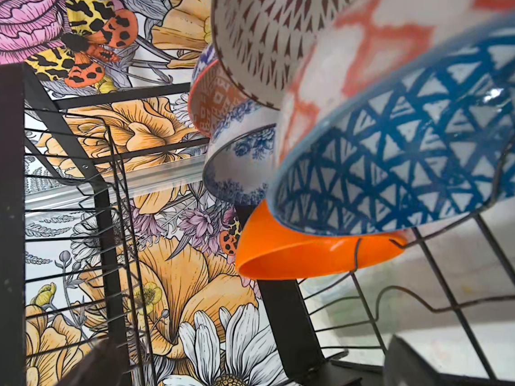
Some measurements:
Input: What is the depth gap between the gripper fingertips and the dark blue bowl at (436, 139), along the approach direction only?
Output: 2.8 inches.
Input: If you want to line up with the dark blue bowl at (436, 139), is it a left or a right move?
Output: Right.
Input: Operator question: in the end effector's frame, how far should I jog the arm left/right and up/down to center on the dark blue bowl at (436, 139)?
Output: Right 3.3 inches, then up 1.6 inches.
